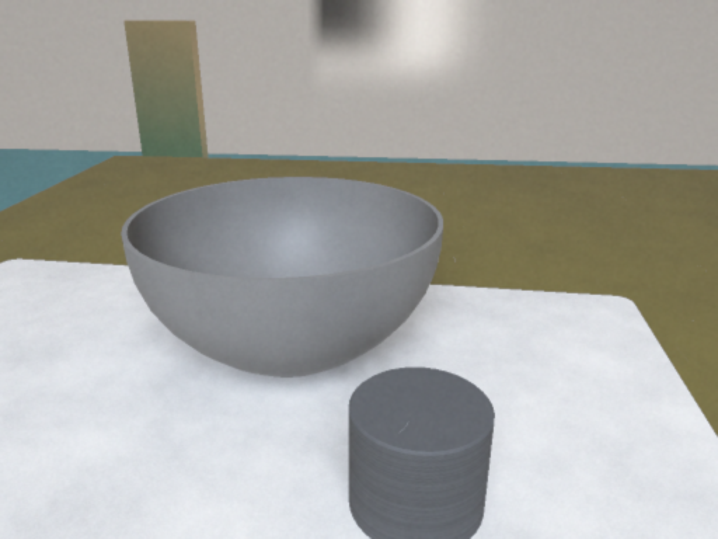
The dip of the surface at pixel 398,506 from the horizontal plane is 90°.
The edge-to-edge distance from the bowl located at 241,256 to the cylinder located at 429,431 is 3.0 cm.
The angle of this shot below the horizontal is 23°.
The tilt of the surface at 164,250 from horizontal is 73°.
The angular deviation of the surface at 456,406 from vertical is 90°.
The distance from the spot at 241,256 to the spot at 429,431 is 21.8 cm.
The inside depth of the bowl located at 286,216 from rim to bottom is 7.3 cm.
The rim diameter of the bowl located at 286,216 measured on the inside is 16.1 cm.
